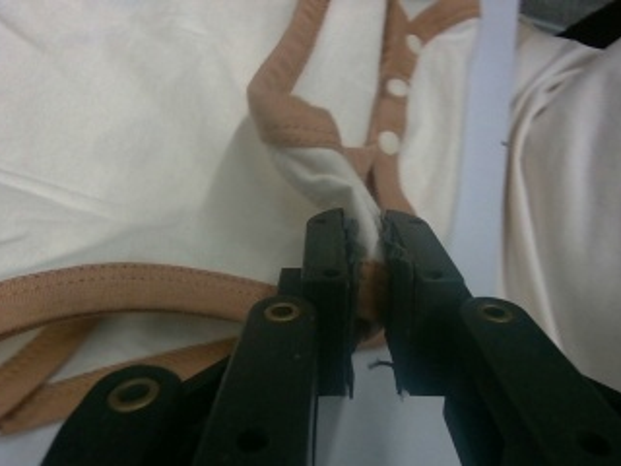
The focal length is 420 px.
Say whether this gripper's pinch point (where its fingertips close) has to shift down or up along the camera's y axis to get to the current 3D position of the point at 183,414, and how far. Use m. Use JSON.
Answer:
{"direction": "down", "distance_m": 0.018}

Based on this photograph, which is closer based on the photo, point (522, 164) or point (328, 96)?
point (328, 96)

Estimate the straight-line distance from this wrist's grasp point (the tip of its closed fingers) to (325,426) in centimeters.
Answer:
4.7

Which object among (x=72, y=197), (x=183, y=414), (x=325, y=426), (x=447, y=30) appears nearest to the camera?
(x=183, y=414)

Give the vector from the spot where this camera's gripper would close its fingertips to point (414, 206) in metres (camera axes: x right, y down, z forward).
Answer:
(0.023, -0.017, 0.031)

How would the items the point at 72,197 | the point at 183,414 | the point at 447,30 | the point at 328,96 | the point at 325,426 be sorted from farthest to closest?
the point at 447,30
the point at 328,96
the point at 72,197
the point at 325,426
the point at 183,414

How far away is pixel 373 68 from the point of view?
0.565ft

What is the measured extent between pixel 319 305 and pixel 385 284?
2.0 cm

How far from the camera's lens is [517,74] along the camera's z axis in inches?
10.11

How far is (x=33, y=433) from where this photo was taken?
0.091 meters

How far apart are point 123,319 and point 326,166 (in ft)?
0.209

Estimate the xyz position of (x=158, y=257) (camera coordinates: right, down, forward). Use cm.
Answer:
(-4.1, 0.6, 11.4)

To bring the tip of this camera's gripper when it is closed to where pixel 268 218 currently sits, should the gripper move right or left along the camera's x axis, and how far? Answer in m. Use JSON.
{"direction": "left", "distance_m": 0.026}

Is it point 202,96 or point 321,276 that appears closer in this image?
point 321,276

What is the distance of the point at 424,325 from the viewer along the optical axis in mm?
75

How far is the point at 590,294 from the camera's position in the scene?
0.157 meters

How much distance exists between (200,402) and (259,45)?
0.154 meters

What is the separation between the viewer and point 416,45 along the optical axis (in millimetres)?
178

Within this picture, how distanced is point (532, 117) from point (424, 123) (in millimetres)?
97

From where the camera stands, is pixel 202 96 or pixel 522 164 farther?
pixel 522 164

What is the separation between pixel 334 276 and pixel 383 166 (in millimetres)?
79

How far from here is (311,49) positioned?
170mm

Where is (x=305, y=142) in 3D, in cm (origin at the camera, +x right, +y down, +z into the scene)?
(-0.1, -2.5, 11.7)

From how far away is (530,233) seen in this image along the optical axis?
18.5cm

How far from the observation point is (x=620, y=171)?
0.575 ft

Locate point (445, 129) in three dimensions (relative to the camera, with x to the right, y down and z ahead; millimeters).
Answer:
(52, -40, 162)

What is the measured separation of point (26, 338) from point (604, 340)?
0.581ft
